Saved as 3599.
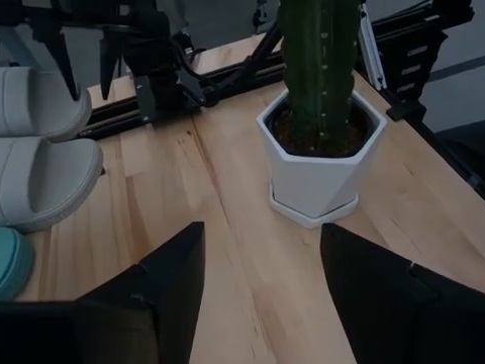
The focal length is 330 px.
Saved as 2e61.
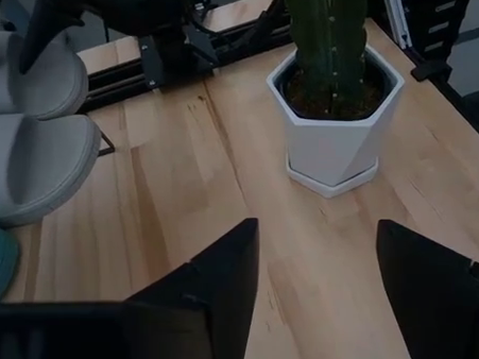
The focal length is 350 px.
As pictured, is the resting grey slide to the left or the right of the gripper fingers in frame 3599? left
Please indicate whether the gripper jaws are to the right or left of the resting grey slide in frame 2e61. right
